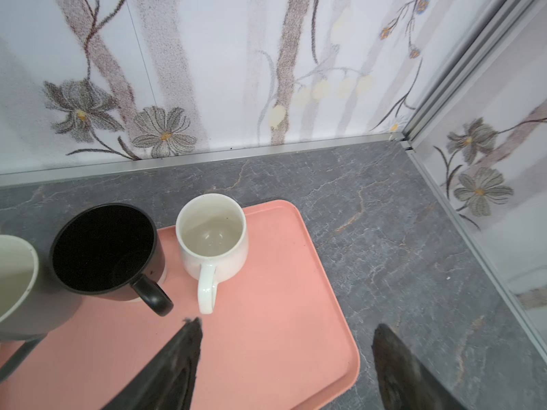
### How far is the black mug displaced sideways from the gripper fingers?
Something like 8.4 inches left.

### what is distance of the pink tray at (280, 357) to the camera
It's roughly 11.7 inches from the lens.

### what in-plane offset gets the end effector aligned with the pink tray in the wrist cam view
Correction is 0.2 inches left and 8.5 inches down.

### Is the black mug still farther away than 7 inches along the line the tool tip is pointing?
No

